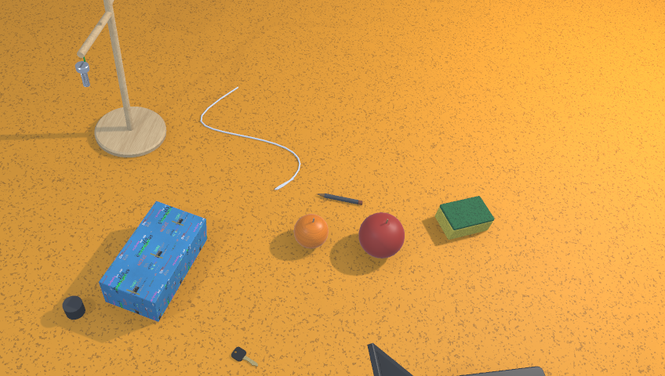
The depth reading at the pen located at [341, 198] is 1066 millimeters.
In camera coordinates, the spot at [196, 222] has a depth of 914 millimeters.
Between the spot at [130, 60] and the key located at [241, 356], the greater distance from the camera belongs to the spot at [130, 60].
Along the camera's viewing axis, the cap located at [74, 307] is 831 millimeters out.
